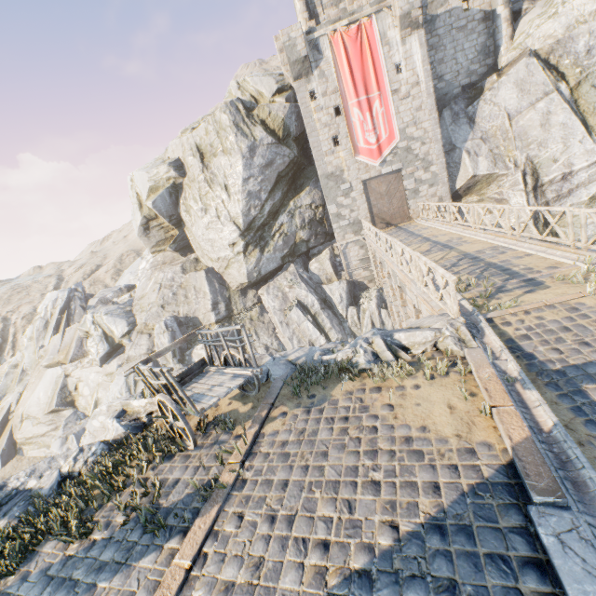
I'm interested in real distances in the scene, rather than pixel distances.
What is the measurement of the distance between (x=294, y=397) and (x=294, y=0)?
31057 mm

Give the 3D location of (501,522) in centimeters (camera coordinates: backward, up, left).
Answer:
(-304, -230, -208)

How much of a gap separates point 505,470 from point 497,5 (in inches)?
1200

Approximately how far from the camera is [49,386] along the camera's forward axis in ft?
86.3

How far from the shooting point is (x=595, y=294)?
6293 millimetres

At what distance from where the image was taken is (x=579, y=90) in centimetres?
1889

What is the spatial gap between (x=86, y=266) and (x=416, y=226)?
54080mm

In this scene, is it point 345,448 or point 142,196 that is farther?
point 142,196

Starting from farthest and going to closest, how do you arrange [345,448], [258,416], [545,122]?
[545,122] → [258,416] → [345,448]

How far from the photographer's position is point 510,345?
5.84 meters

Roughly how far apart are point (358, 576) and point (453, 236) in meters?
14.7

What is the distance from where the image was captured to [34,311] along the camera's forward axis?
3953 cm

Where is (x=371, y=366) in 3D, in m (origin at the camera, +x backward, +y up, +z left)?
(-6.19, -1.42, -1.52)

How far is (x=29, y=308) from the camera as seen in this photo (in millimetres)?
40500

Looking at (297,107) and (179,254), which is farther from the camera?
(179,254)

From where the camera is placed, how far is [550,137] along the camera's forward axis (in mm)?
19266

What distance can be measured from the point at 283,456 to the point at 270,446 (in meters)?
0.38

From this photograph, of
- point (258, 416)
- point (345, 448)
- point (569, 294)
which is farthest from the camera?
point (569, 294)

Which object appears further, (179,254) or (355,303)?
(179,254)

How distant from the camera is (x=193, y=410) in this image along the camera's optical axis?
4.91 m

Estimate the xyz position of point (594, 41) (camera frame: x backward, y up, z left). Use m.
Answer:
(-18.39, 15.83, -18.30)

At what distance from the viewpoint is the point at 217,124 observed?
24.2m

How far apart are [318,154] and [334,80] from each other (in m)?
4.79
